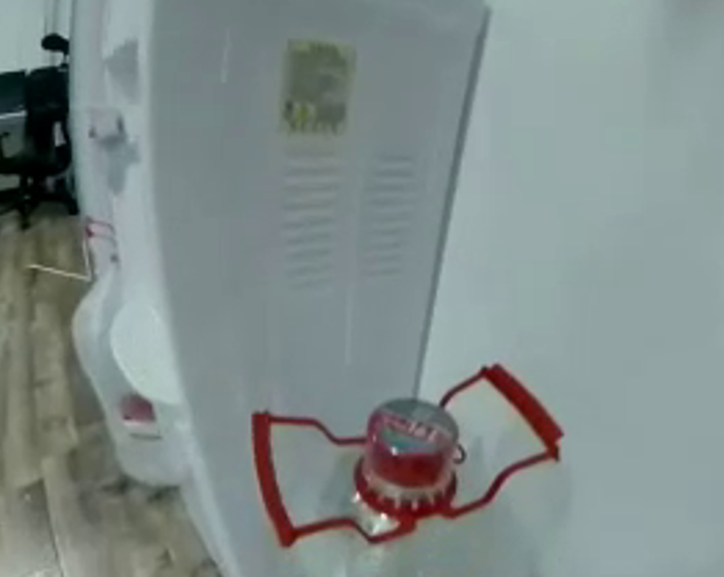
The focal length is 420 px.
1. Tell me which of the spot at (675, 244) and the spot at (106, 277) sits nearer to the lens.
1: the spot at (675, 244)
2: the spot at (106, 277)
1
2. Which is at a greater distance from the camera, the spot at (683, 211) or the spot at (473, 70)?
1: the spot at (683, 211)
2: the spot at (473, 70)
2
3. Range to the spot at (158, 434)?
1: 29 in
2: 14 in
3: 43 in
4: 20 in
1
